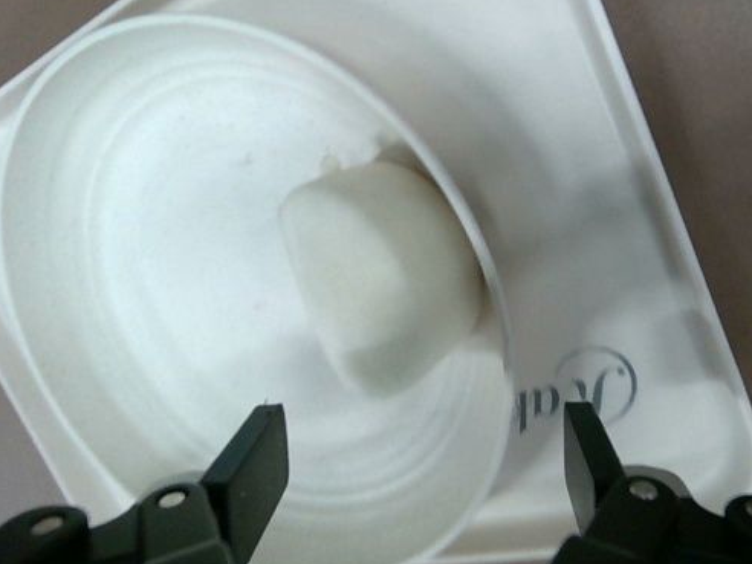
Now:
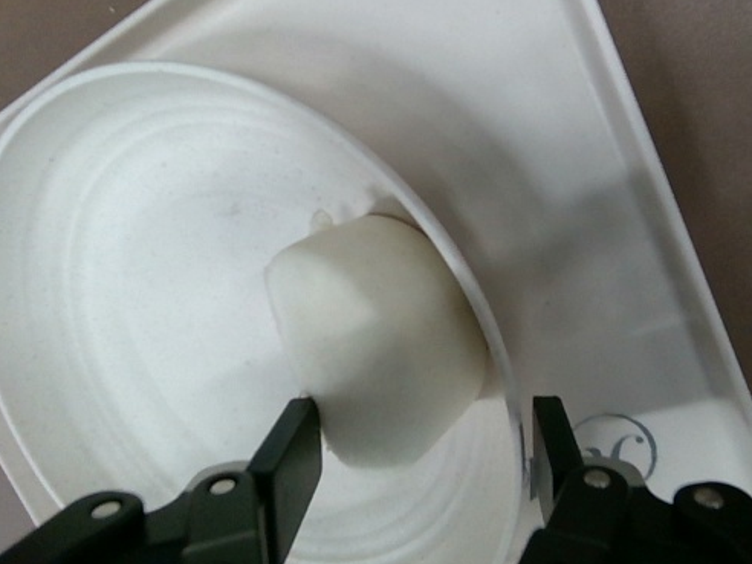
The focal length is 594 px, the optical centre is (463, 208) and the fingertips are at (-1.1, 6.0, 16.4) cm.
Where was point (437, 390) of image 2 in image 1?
[438, 322]
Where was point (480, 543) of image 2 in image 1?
[474, 470]
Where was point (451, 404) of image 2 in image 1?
[449, 333]
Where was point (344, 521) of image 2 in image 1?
[346, 457]
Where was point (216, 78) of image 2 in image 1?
[236, 29]
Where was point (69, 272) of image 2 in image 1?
[89, 223]
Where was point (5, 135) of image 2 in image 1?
[34, 86]
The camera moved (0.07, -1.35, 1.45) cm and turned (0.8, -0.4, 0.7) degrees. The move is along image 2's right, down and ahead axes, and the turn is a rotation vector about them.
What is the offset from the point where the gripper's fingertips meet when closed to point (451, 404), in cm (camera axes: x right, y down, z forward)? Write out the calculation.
Same point in image 1: (449, 333)
Lens distortion: small
Without the rotation = (449, 333) rotated by (-0.8, 0.4, -0.7) degrees = (455, 342)
Disparity in y = 342 − 404 = -62 px
Pixels from centre = 342 − 208 = 134 px
Depth = (focal length × move down − pixels from centre × move ahead) ÷ disparity = (594 × (-1.35) − 134 × 1.45) ÷ (-62) = (-801.9 − 194.3) ÷ (-62) = -996.2 ÷ (-62) = 16.1 cm
Right of the camera = (x − centre x) × depth ÷ focal length = (451 − 463) × 16.1 ÷ 594 = -0.3 cm
Down from the camera = (y − centre y) × depth ÷ focal length = (404 − 208) × 16.1 ÷ 594 = 5.3 cm
From the fingertips = (right, down, depth) − fingertips = (-0.3, 5.3, 16.1) − (-1.1, 6.0, 16.4) = (0.8, -0.7, -0.3) cm
Between the fingers? yes
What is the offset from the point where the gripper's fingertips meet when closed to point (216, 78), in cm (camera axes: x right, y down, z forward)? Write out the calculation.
Same point in image 1: (236, 29)
Lens distortion: small
Without the rotation = (236, 29) rotated by (-0.8, 0.4, -0.7) degrees = (240, 41)
Disparity in y = 41 − 78 = -37 px
Pixels from centre = 41 − 208 = -167 px
Depth = (focal length × move down − pixels from centre × move ahead) ÷ disparity = (594 × (-1.35) − (-167) × 1.45) ÷ (-37) = (-801.9 − (-242.15)) ÷ (-37) = -559.75 ÷ (-37) = 15.1 cm
Right of the camera = (x − centre x) × depth ÷ focal length = (216 − 463) × 15.1 ÷ 594 = -6.3 cm
Down from the camera = (y − centre y) × depth ÷ focal length = (78 − 208) × 15.1 ÷ 594 = -3.3 cm
From the fingertips = (right, down, depth) − fingertips = (-6.3, -3.3, 15.1) − (-1.1, 6.0, 16.4) = (-5.2, -9.3, -1.3) cm
Between the fingers? no
